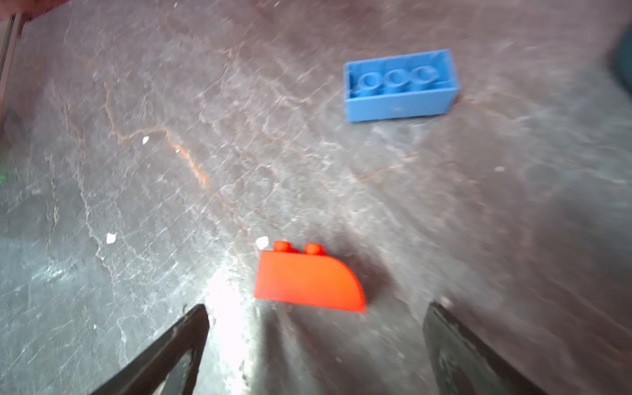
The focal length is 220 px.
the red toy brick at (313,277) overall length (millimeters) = 44
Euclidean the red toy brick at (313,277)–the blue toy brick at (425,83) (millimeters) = 124
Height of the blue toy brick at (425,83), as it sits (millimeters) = 24
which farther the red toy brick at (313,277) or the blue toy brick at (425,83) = blue toy brick
